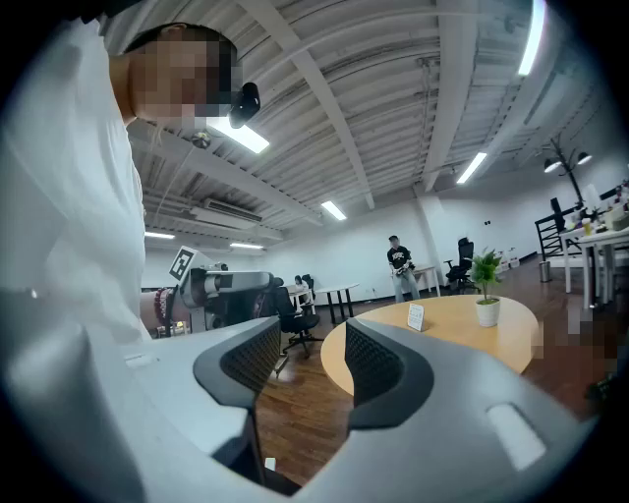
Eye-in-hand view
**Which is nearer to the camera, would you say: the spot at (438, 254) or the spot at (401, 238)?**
spot at (438, 254)

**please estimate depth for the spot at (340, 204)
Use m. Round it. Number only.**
4.5

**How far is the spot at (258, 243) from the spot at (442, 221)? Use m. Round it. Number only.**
6.8

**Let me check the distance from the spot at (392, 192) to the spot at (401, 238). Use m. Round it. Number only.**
1.5

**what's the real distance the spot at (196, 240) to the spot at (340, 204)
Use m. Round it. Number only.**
5.0

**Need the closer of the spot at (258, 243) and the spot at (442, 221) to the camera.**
spot at (442, 221)

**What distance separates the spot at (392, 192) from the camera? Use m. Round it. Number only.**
4.2

